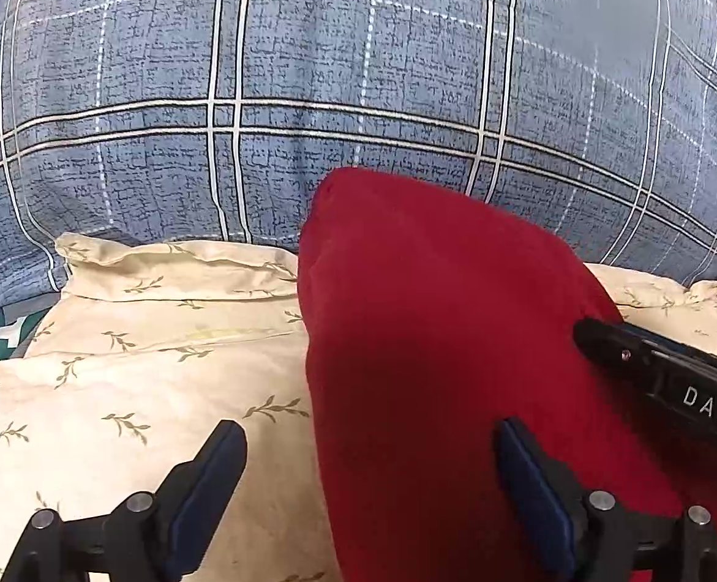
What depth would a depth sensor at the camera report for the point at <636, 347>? About 11.0 cm.
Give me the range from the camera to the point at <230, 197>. About 19.4 cm.
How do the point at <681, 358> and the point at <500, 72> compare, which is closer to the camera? The point at <681, 358>.
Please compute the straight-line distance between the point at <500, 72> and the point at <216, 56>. About 15.8 cm.
